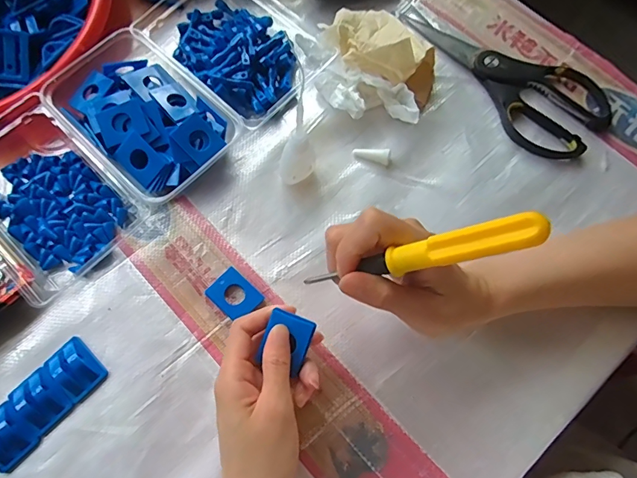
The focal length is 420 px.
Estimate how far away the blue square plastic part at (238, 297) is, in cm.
35.9
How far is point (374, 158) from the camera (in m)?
0.383
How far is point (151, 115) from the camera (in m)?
0.369
